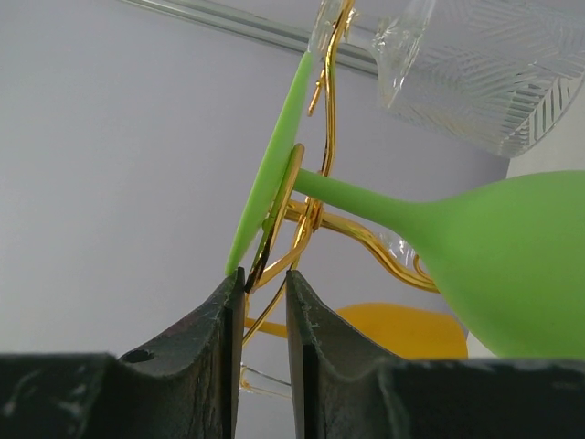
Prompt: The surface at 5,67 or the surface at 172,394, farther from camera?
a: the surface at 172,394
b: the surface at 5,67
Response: b

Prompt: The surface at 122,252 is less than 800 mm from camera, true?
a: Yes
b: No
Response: a

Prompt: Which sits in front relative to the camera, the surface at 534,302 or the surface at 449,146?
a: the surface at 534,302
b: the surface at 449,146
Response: a

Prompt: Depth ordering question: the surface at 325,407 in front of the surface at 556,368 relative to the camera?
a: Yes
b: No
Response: b

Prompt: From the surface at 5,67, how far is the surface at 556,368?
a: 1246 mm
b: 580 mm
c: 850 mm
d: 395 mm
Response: c

